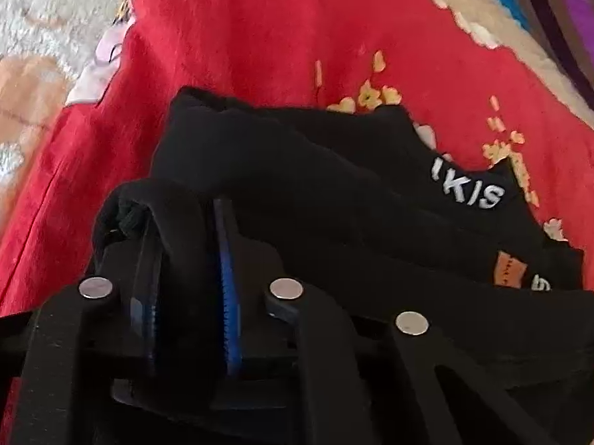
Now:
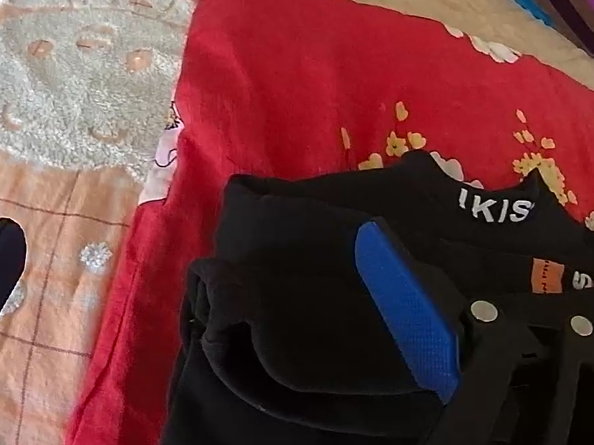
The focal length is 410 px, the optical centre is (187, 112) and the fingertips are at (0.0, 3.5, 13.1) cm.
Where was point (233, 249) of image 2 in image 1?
[179, 173]
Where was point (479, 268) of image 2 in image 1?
[450, 245]
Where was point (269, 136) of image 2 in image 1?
[234, 50]
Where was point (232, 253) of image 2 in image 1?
[175, 177]
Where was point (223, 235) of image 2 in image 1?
[164, 155]
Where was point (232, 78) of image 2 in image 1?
out of view
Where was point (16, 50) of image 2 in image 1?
out of view
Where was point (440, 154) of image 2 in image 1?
[414, 117]
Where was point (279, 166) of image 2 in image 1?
[241, 86]
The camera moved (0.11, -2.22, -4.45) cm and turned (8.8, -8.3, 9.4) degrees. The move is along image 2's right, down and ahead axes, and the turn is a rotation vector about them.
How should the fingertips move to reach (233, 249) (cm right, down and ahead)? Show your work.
Match in image 1: (179, 173)
Lens distortion: too large to triangulate
Depth by eye ≈ 18.8 cm
Right of the camera ≈ 2.2 cm
Down from the camera ≈ 6.6 cm
Offset = (right, down, depth) − fingertips = (2.2, 6.6, 18.8) − (0.0, 3.5, 13.1) = (2.2, 3.1, 5.7) cm
Would closing now pinch that exact spot? no
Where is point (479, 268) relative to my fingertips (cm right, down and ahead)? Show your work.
Match in image 1: (450, 245)
Lens distortion: too large to triangulate
Depth by eye ≈ 19.1 cm
Right of the camera ≈ 18.0 cm
Down from the camera ≈ 9.6 cm
Offset = (right, down, depth) − fingertips = (18.0, 9.6, 19.1) − (0.0, 3.5, 13.1) = (18.0, 6.1, 6.0) cm
Would closing now pinch that exact spot? no
